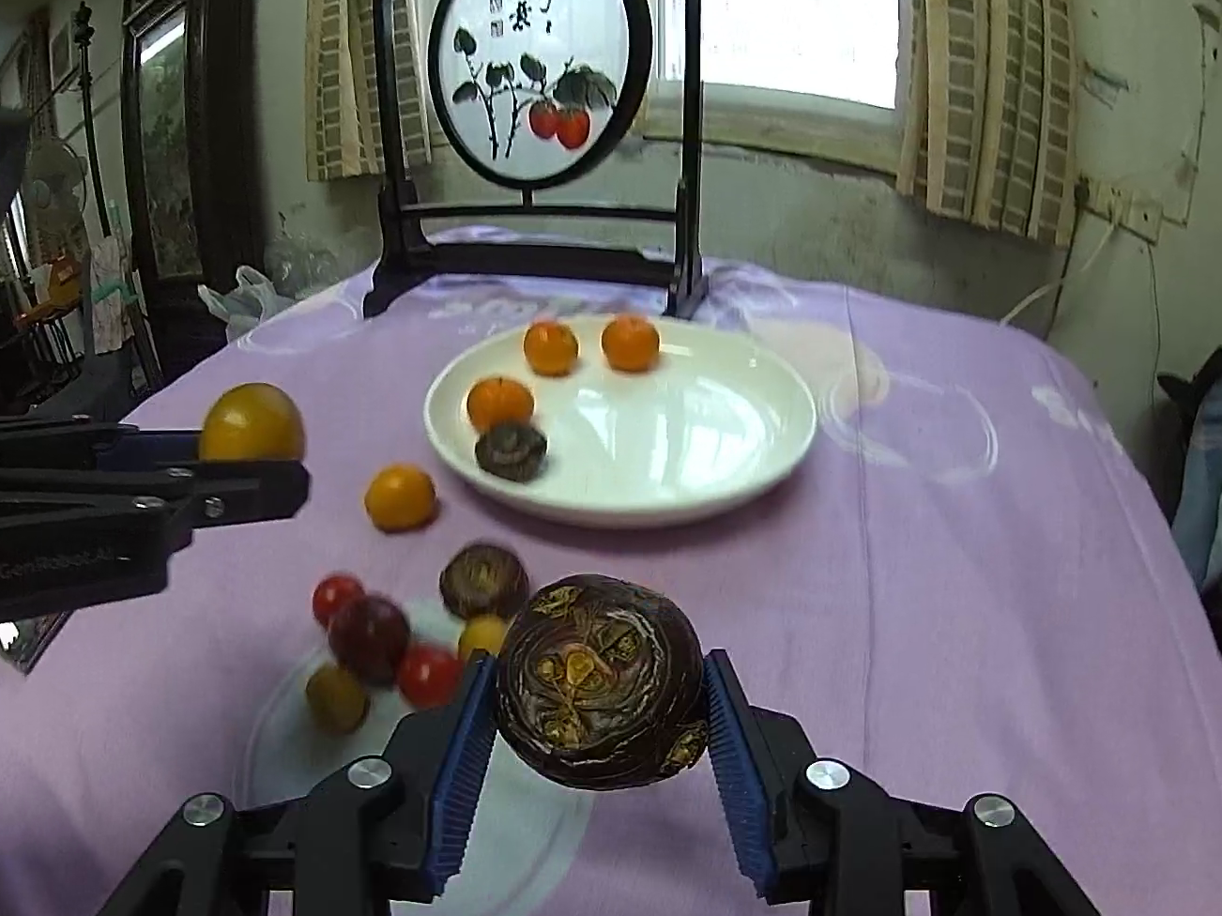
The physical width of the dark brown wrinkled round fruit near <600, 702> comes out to 3.9cm.
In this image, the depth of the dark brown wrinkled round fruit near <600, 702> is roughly 10.1cm.
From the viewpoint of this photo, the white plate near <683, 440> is 37.8cm away.
